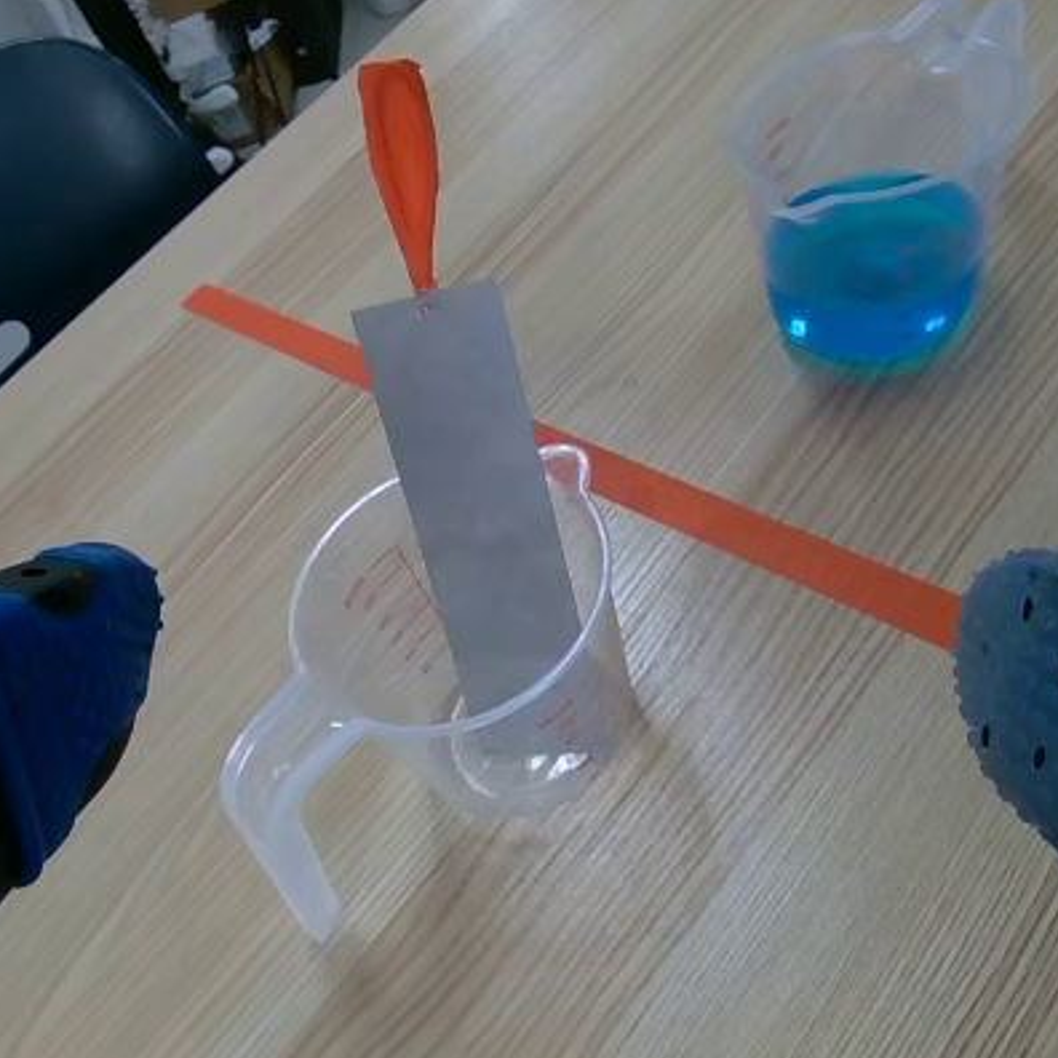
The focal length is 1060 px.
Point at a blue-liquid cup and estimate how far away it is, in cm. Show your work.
Pixel: (872, 140)
Endpoints: (867, 33), (943, 342)
Span in pixels = √((943 − 867)² + (342 − 33)²) = 318 px
Real span ≈ 11.1 cm
Distance = focal length × real span / span in pixels = 1060 × 11.1 / 318 = 37.0 cm
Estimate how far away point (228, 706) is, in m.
0.40
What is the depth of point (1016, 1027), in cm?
26.4
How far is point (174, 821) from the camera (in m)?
0.38
